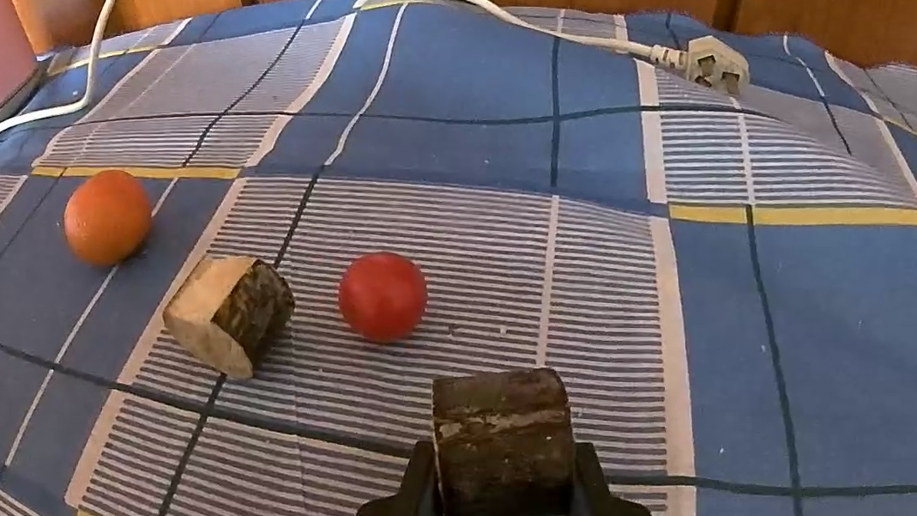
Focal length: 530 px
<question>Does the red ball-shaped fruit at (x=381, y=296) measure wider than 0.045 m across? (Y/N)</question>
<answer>N.</answer>
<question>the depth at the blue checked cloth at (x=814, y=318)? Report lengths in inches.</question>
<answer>Around 6.2 in.</answer>
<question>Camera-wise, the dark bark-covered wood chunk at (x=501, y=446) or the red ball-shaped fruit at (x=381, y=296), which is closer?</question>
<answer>The dark bark-covered wood chunk.</answer>
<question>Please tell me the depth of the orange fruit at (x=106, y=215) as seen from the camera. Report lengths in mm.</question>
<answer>Around 152 mm.</answer>
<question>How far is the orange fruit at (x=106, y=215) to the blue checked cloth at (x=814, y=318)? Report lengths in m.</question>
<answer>Around 0.255 m.</answer>
